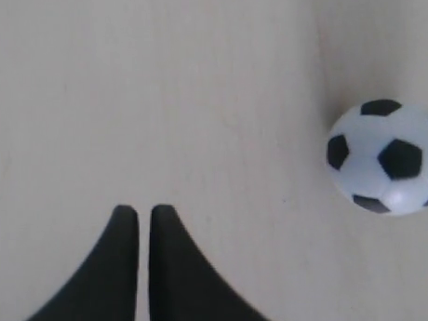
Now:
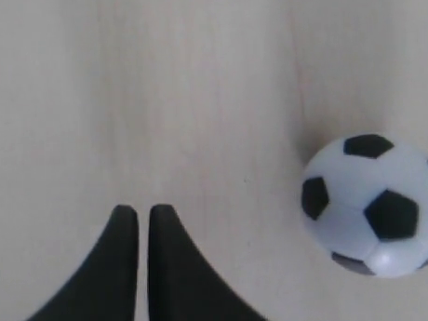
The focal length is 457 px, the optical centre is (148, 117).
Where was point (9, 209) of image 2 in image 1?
[85, 175]
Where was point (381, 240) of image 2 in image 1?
[392, 179]
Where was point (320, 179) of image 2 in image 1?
[341, 136]
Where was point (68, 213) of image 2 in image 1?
[132, 177]
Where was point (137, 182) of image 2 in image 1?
[188, 149]
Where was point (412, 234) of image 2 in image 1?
[418, 173]
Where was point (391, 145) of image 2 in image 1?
[399, 106]
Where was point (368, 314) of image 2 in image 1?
[392, 257]
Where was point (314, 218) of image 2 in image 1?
[338, 168]
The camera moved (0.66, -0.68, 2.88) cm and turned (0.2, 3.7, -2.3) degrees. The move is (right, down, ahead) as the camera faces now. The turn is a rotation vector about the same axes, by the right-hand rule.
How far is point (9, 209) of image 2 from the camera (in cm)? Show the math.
Match in image 1: (85, 175)
Lens distortion: small
With the camera's turn undone = (85, 175) rotated by (-0.2, -3.7, 2.3) degrees = (52, 174)
Parallax in x = 52 − 9 = 43 px
Pixels from centre = 52 − 148 = -96 px
Depth = (focal length × move right − pixels from centre × move ahead) / parallax = (457 × 0.66 − (-96) × 2.88) / 43 = (301.62 − (-276.48)) / 43 = 578.1 / 43 = 13.4 cm
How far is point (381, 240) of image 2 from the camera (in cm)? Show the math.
Match in image 1: (392, 179)
Lens distortion: small
With the camera's turn undone = (392, 179) rotated by (-0.2, -3.7, 2.3) degrees = (353, 188)
Parallax in y = 188 − 240 = -52 px
Pixels from centre = 188 − 117 = 71 px
Depth = (focal length × move down − pixels from centre × move ahead) / parallax = (457 × (-0.68) − 71 × 2.88) / (-52) = (-310.76 − 204.48) / (-52) = -515.24 / (-52) = 9.9 cm
